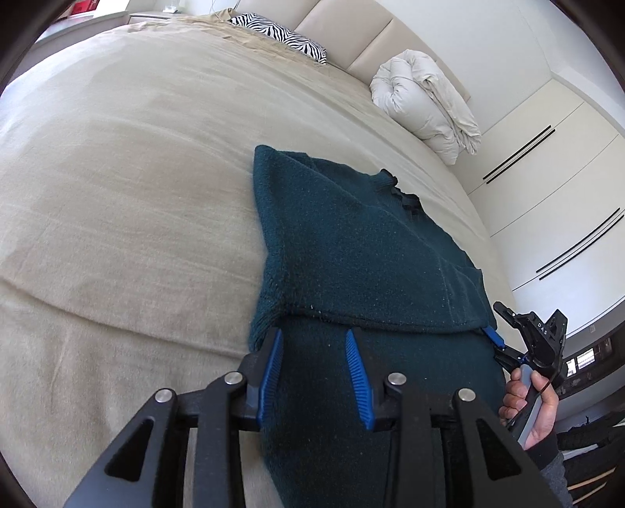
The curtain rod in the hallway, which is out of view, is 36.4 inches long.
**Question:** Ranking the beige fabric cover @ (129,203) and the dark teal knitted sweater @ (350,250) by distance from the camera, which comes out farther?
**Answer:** The dark teal knitted sweater

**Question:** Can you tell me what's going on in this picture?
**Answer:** A dark teal garment lies partly folded on a beige bed while a gripper with blue-padded jaws is held over it and a hand holds a second gripper at the right, with a bunched white duvet and white cabinets behind.

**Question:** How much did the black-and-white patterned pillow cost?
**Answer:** I can't tell its price from the photo.

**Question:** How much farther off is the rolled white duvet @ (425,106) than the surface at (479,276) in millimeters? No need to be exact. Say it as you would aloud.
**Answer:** Four hundred fifty-six millimetres

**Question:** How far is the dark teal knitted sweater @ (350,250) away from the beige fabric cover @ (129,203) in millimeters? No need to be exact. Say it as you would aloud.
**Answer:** One hundred fifty-eight millimetres

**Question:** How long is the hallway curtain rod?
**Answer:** 36.4 inches

